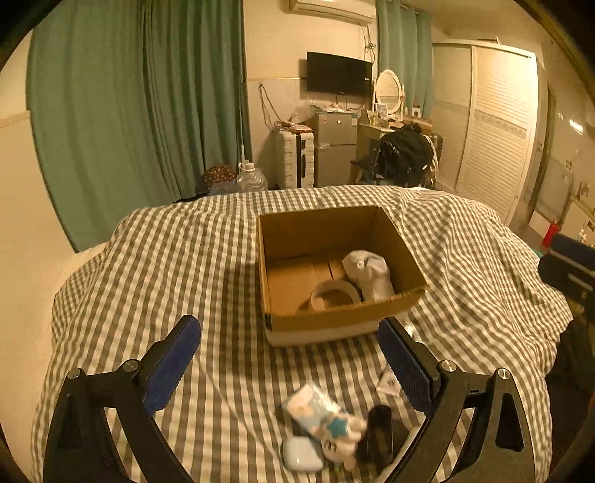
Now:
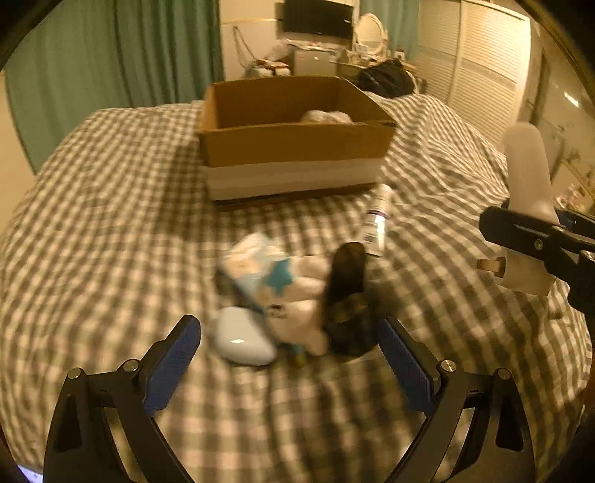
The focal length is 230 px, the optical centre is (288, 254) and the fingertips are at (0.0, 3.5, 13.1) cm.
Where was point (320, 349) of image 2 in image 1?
[352, 465]
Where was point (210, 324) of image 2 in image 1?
[278, 449]
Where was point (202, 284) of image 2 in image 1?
[268, 418]
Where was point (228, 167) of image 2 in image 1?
[285, 332]
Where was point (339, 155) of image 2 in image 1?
[376, 317]
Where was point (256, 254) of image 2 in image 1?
[311, 402]
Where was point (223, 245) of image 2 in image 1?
[280, 384]
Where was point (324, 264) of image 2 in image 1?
[361, 422]
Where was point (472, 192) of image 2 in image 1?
[478, 332]
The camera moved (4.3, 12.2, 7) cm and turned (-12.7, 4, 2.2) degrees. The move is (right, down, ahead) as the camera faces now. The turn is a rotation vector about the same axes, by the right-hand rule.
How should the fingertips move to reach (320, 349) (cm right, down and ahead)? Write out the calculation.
Match in image 1: (352, 465)
Lens distortion: too large to triangulate
Depth by eye ≈ 14.2 cm
Right of the camera ≈ 2.1 cm
Down from the camera ≈ 6.3 cm
From the fingertips = (right, down, depth) - fingertips = (2.1, 6.3, 14.2) - (0.0, 3.5, 13.1) = (2.1, 2.8, 1.1) cm
Between the fingers? no
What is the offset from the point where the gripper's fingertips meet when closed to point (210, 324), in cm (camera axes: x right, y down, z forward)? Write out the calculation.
Match in image 1: (278, 449)
Lens distortion: too large to triangulate
Depth by eye ≈ 16.4 cm
Right of the camera ≈ -6.0 cm
Down from the camera ≈ 5.4 cm
From the fingertips = (right, down, depth) - fingertips = (-6.0, 5.4, 16.4) - (0.0, 3.5, 13.1) = (-6.0, 1.9, 3.3) cm
Between the fingers? no
